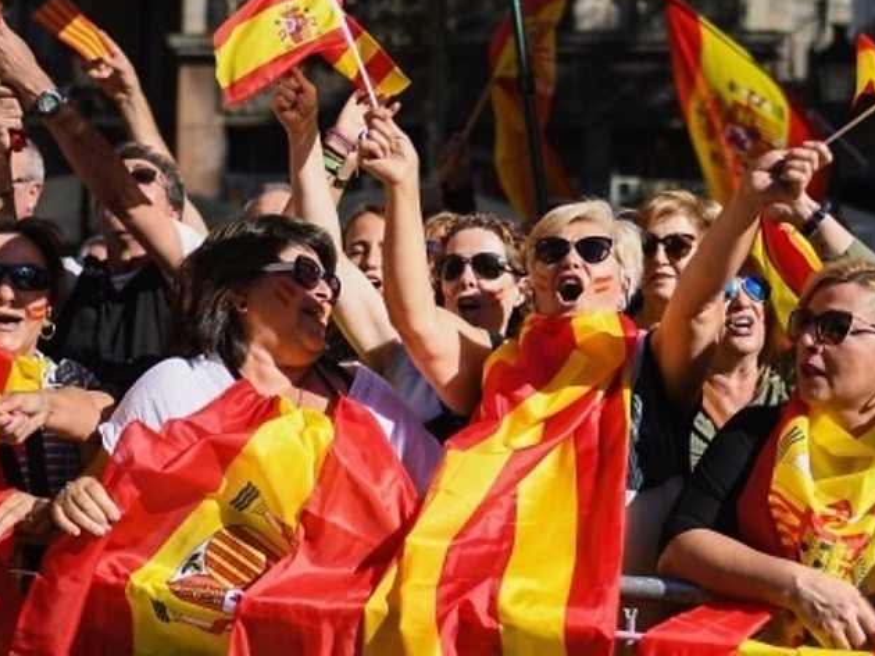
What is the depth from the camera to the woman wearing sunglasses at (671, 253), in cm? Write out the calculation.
Edge pixels: (706, 197), (636, 322)
Physical span across the line of sight ≈ 35.6 cm
Span in pixels = sqrt((706 - 636)^2 + (322 - 197)^2) = 143 px
Focal length ≈ 2410 px
Depth = focal length * physical span / span in pixels = 2410 * 35.6 / 143 = 600.0 cm
